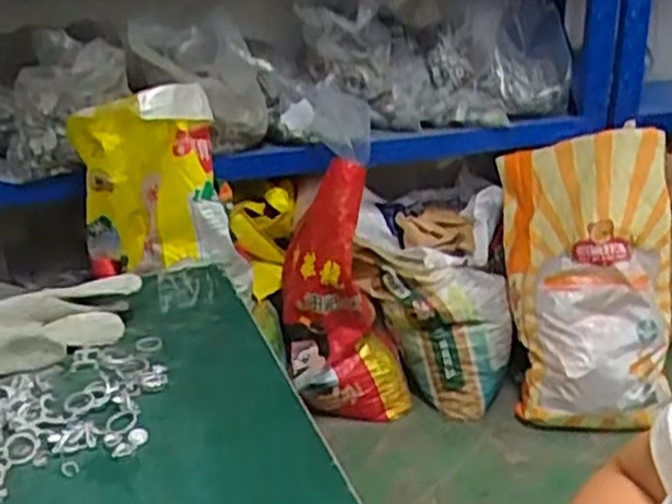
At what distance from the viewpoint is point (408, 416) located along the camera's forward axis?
1.815 meters

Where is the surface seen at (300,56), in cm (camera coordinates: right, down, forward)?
(-8.0, -44.2, 182.8)

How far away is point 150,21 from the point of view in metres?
1.576

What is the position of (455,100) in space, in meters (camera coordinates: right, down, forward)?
(0.289, -0.365, 1.960)

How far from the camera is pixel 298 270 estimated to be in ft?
5.532

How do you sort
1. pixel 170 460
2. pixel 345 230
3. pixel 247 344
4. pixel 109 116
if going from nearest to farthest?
1. pixel 170 460
2. pixel 247 344
3. pixel 109 116
4. pixel 345 230

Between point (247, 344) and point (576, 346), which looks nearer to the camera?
point (247, 344)

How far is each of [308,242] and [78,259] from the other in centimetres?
82.1

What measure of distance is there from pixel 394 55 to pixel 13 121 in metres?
0.872

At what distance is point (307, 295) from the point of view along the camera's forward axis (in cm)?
168.0

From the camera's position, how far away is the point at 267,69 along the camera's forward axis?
69.93 inches

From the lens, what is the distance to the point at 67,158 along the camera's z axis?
5.261ft

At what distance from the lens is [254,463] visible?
1.648 feet

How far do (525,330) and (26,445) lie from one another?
1.409 meters

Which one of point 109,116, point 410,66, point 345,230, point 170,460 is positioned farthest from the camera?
point 410,66

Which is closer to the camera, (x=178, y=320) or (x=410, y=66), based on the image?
(x=178, y=320)

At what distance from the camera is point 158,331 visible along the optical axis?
0.650 metres

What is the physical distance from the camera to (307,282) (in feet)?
5.477

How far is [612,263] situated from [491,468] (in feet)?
1.648

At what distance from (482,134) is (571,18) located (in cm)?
45.3

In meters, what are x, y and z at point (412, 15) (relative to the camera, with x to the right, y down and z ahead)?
(0.189, -0.580, 1.989)

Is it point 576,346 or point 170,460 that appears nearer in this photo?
point 170,460

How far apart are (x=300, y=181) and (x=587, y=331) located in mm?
706
